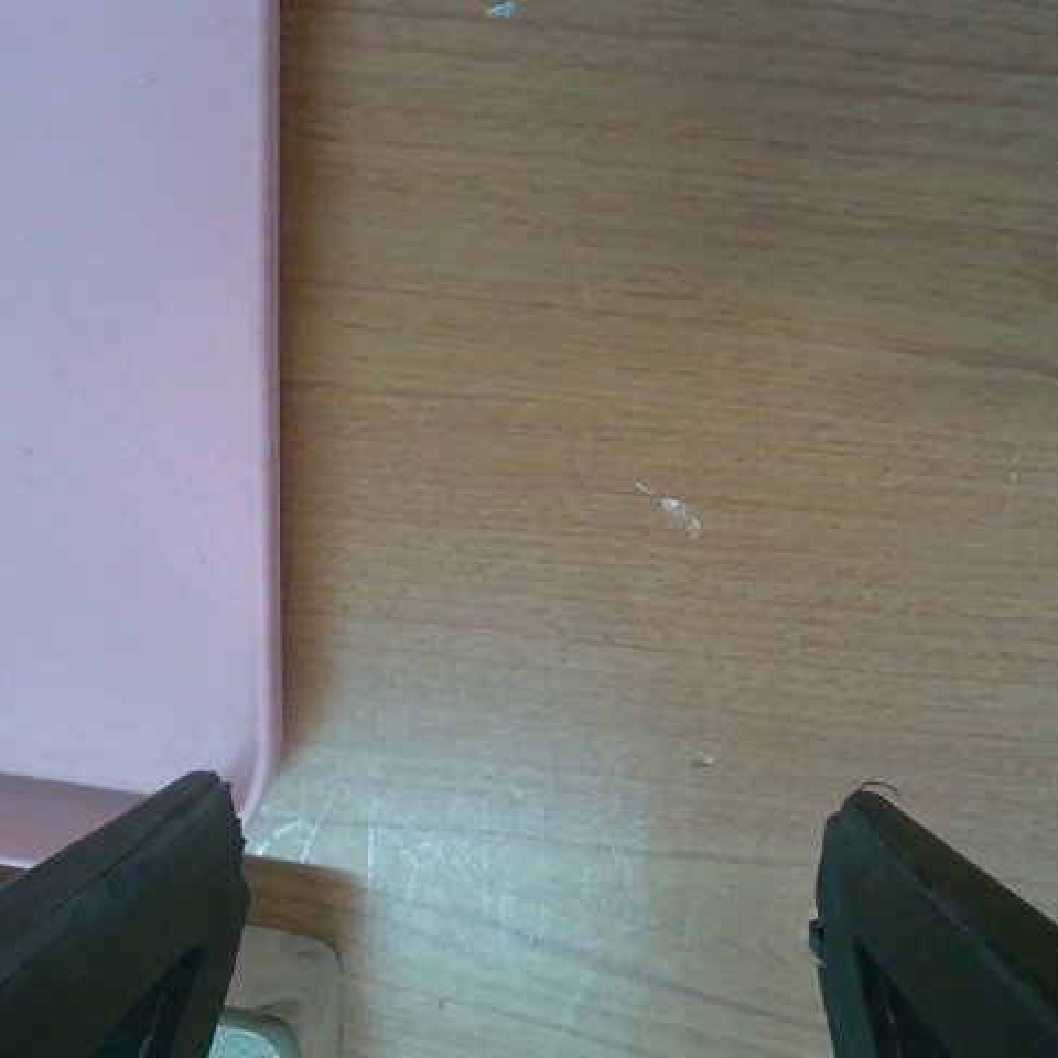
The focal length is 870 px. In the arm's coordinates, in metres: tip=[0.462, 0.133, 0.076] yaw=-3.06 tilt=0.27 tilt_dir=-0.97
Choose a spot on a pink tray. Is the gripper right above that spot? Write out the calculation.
Pink tray: pixel (49, 175)
Going straight down, the gripper lands at: (586, 642)
Offset right in the image ≈ -0.094 m
Offset up in the image ≈ 0.081 m
Image right, in the arm's axes = (cos(yaw), sin(yaw)) = (cos(-3.06), sin(-3.06)) = (-0.997, -0.082)
Image up, in the arm's axes = (-sin(yaw), cos(yaw)) = (0.082, -0.997)
Move = offset right × image right + offset up × image up = -0.094 × (-0.997, -0.082) + 0.081 × (0.082, -0.997) = (0.100, -0.073) m
New position = tip + move = (0.462, 0.133) + (0.100, -0.073) = (0.562, 0.060) m
Distance to move = √(0.100² + (-0.073)²) = 0.124 m
Lined up (within 0.02 m)? 0.124 ≥ 0.02, so no
